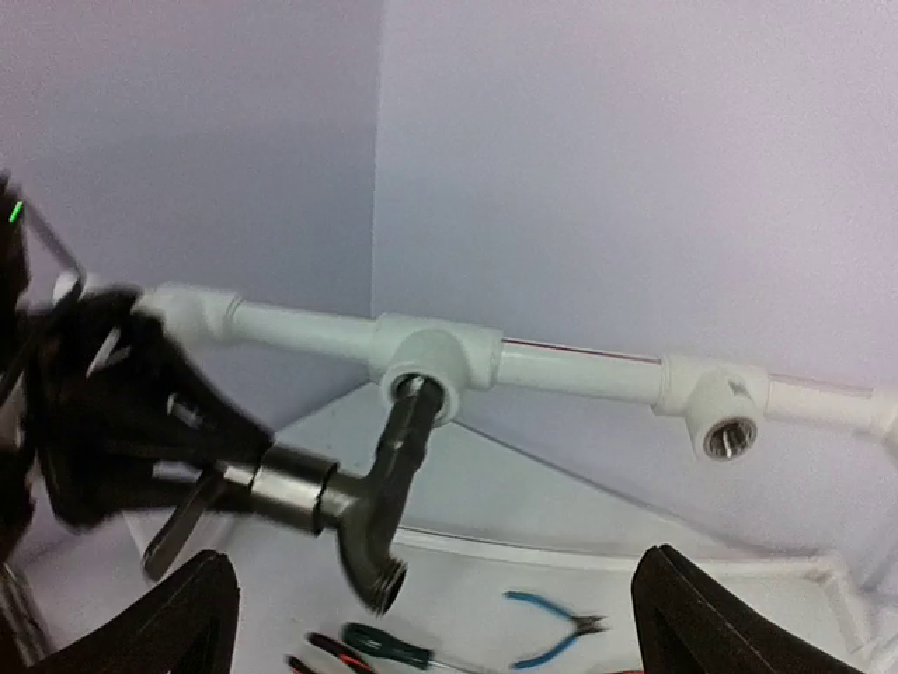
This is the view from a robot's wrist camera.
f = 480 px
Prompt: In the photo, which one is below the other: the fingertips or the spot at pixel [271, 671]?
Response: the spot at pixel [271, 671]

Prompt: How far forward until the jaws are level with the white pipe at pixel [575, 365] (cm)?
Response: 14.4 centimeters

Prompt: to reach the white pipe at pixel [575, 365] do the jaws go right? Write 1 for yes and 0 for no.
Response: 1

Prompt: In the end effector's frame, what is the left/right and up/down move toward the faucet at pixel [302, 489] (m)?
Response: left 0.046 meters, down 0.029 meters

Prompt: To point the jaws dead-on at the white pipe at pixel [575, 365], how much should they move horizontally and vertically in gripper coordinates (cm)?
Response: right 7.1 centimeters, down 2.9 centimeters

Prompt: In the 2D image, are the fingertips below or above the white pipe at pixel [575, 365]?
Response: below

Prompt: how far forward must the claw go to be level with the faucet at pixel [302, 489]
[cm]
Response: 5.8 centimeters

